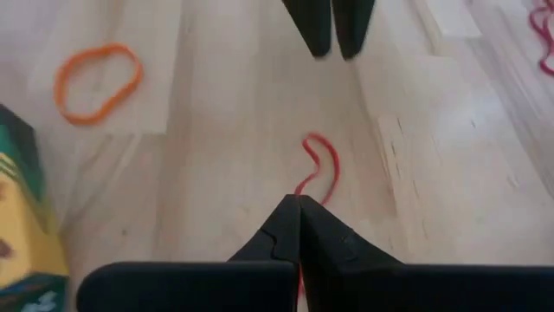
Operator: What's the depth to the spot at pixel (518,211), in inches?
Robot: 7
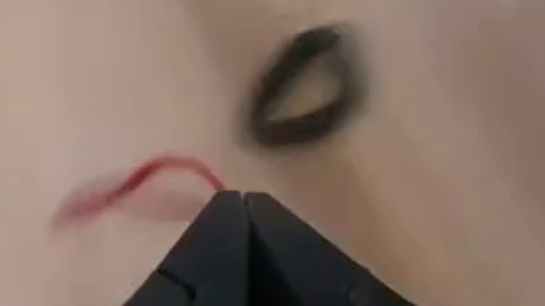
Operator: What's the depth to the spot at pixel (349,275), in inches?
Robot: 3
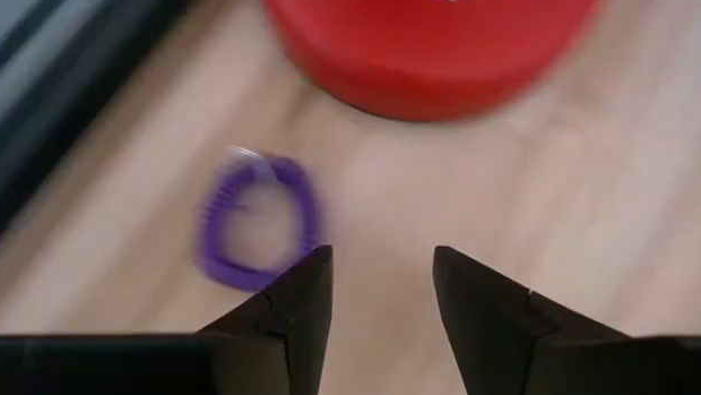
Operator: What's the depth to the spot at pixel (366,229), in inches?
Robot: 6
